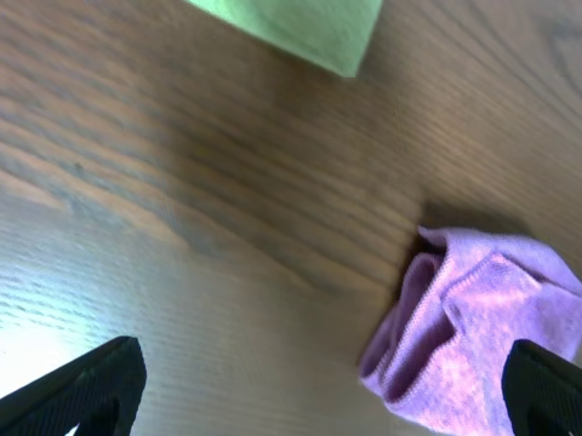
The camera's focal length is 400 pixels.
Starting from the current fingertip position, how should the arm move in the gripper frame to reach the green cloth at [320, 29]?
0.1 cm to the right, 7.1 cm up, 16.8 cm forward.
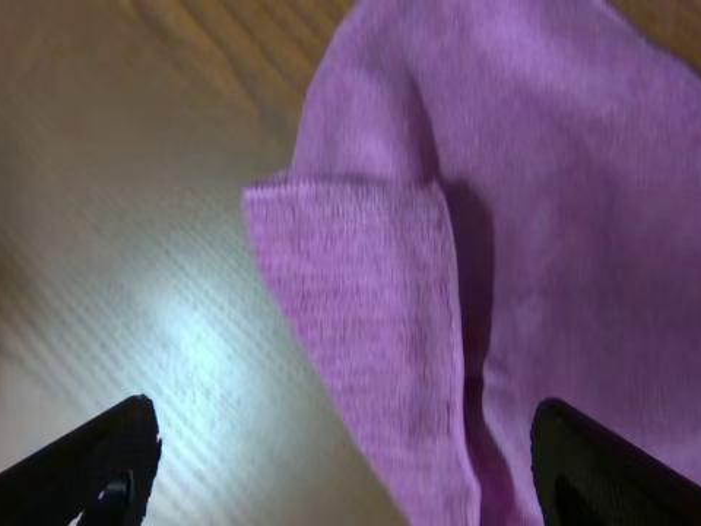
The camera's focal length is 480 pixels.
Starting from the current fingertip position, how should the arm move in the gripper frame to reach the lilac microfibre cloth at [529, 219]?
8.2 cm to the right, 0.2 cm up, 12.3 cm forward.
